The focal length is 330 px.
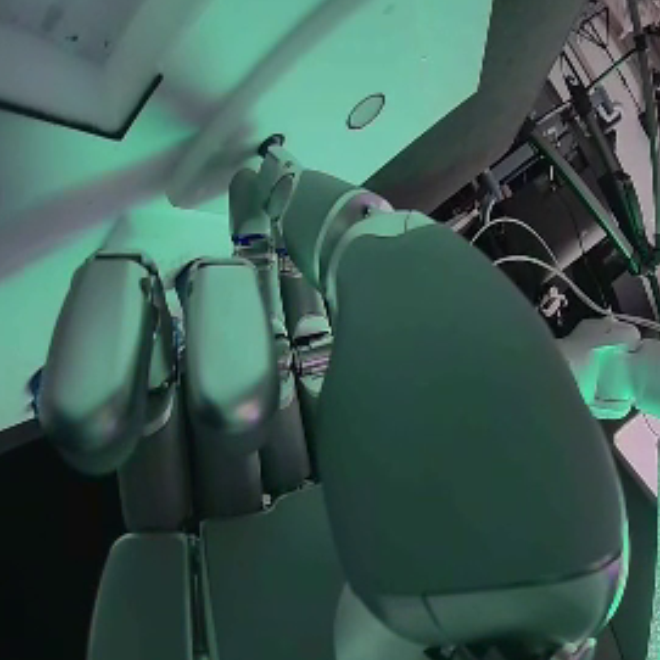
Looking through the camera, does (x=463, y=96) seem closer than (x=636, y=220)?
Yes

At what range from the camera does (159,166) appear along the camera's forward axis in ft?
0.347

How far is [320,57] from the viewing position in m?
0.098

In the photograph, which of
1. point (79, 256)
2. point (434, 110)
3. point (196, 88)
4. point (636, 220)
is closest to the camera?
point (196, 88)

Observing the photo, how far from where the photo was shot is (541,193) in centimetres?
119.7

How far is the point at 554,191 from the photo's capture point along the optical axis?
1.161 meters

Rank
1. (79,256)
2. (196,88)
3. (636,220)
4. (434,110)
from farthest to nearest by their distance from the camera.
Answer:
(636,220), (434,110), (79,256), (196,88)

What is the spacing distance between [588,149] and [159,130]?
847mm

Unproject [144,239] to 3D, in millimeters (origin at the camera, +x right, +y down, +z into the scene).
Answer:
(-85, -31, 134)

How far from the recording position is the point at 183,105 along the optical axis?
0.294 ft

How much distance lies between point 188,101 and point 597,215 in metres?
0.685

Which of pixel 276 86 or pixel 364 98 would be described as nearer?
pixel 276 86

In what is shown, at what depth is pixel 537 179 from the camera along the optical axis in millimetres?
1190

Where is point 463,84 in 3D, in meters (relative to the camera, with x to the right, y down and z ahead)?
(0.091, -0.137, 0.188)

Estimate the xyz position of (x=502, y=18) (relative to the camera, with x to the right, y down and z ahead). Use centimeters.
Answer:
(9.9, -14.6, 13.8)

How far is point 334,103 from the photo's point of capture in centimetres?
12.8

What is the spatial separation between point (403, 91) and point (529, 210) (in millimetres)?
1425

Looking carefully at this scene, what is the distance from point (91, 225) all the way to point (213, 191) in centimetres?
5.3

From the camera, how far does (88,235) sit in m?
0.109

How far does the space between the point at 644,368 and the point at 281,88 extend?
1.676ft

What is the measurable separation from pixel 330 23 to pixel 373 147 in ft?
0.371

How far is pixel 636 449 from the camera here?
1.729m

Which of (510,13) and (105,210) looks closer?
(105,210)
